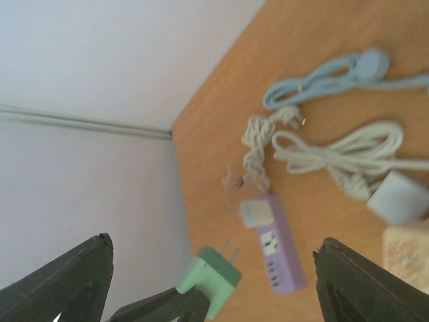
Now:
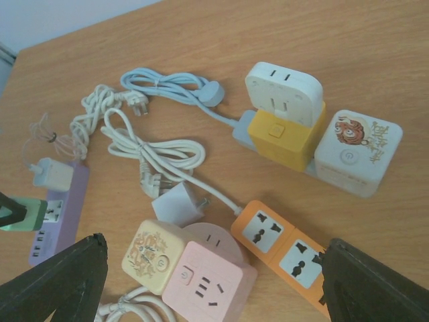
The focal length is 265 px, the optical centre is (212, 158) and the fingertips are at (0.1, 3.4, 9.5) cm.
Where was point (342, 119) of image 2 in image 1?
out of view
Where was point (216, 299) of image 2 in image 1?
out of view
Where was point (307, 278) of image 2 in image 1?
out of view
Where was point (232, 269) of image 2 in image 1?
out of view
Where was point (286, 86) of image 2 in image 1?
out of view
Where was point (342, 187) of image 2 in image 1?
out of view
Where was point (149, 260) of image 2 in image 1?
[420, 269]
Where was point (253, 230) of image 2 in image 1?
out of view
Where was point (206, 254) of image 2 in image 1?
out of view
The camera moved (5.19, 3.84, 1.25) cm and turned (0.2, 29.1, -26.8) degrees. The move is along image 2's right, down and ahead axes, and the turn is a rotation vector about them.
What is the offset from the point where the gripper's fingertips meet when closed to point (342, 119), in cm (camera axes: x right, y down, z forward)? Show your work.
Match in image 1: out of view, so can't triangulate
Depth by eye ≈ 23.7 cm
Right of the camera = (x − centre x) × depth ÷ focal length = (342 − 212) × 23.7 ÷ 265 = 11.6 cm
Down from the camera = (y − centre y) × depth ÷ focal length = (119 − 158) × 23.7 ÷ 265 = -3.5 cm
From the fingertips = (right, down, depth) − fingertips = (11.6, -3.5, 23.7) − (0.1, 3.4, 9.5) = (11.5, -6.9, 14.2) cm
If I closed now, would that point be between the fingertips? no
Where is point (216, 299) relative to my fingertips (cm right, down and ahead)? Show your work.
Match in image 1: out of view, so can't triangulate
Depth by eye ≈ 21.8 cm
Right of the camera = (x − centre x) × depth ÷ focal length = (216 − 212) × 21.8 ÷ 265 = 0.3 cm
Down from the camera = (y − centre y) × depth ÷ focal length = (299 − 158) × 21.8 ÷ 265 = 11.6 cm
From the fingertips = (right, down, depth) − fingertips = (0.3, 11.6, 21.8) − (0.1, 3.4, 9.5) = (0.2, 8.2, 12.3) cm
If I closed now, would that point be between the fingertips? no
